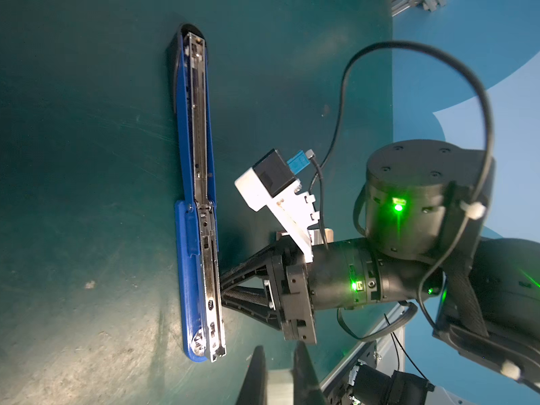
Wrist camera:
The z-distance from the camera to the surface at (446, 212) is 0.13m.
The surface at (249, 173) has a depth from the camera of 0.19m.
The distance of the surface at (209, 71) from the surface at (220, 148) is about 0.07m.
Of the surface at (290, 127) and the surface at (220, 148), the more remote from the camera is the surface at (290, 127).
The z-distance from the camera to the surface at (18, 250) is 0.15m.
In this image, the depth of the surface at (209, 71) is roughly 0.24m.
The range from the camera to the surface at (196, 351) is 0.21m.
